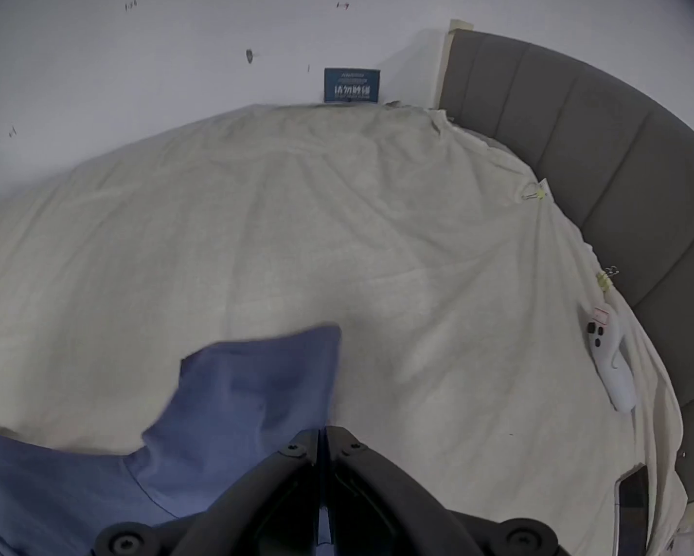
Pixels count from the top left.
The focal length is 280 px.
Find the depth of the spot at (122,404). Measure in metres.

0.180 metres

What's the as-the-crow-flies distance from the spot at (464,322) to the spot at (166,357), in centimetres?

29.0 centimetres

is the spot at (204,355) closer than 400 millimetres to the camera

yes

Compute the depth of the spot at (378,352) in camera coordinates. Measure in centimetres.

23.5 centimetres

